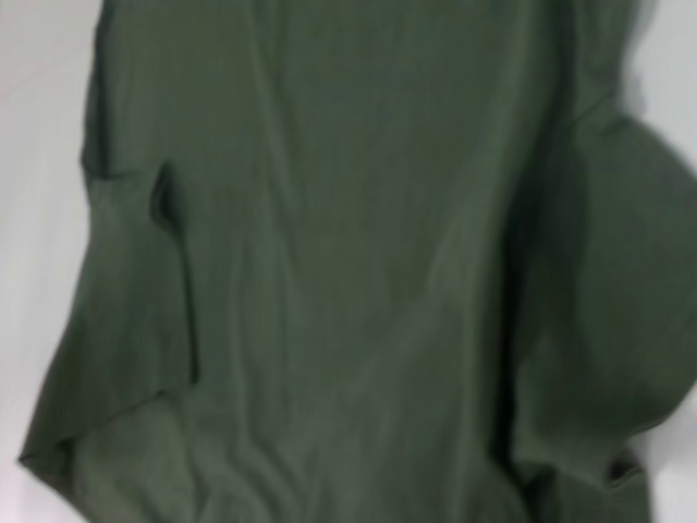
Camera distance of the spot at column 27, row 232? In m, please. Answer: That's 0.674 metres.
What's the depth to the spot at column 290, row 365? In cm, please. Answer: The camera is 38.7 centimetres from the spot at column 290, row 365.
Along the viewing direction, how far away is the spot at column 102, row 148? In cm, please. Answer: The spot at column 102, row 148 sits about 57.7 centimetres away.
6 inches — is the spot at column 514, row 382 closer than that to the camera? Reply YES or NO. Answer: NO
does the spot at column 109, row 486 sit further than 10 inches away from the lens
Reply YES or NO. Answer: YES
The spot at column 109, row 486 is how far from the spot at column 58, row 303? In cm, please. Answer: I get 19.3 centimetres.
